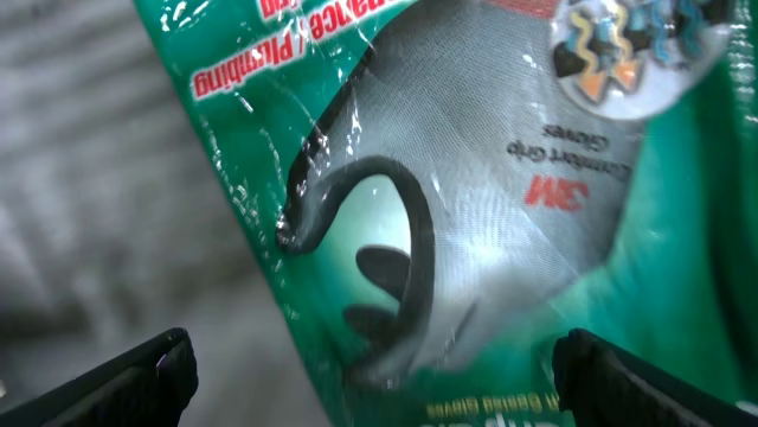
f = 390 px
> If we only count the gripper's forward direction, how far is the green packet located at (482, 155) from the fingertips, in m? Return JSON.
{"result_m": 0.017}
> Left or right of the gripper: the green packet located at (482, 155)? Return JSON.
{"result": "right"}
